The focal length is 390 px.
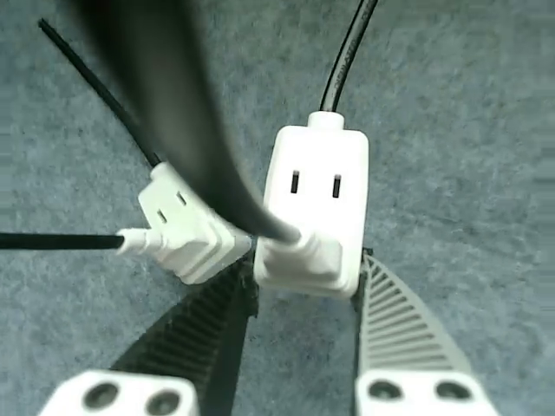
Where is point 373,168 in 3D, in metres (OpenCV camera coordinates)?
(0.039, -0.016, 0.157)

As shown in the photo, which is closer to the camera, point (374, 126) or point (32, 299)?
point (374, 126)

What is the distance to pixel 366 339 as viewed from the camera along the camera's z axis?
90 millimetres

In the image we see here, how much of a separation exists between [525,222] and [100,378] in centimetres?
13.9

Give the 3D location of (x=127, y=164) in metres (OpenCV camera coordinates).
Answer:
(-0.074, -0.022, 0.196)

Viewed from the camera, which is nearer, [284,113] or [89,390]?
[89,390]

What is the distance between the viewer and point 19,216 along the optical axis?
0.216 metres

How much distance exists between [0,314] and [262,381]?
0.506 feet

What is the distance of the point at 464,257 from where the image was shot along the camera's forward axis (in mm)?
142

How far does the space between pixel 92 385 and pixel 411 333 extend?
0.069 metres

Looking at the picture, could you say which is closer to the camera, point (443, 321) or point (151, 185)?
point (443, 321)

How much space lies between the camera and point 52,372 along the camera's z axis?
0.646 ft

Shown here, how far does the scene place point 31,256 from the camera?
0.689 feet

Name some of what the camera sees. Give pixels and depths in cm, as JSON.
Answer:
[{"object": "broad outlet block", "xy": [317, 190], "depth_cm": 10.7}]

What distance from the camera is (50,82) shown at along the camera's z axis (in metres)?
0.220

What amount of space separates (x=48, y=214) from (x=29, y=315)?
53 millimetres

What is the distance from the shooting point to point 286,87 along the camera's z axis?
0.173 metres

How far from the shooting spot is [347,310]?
0.502ft
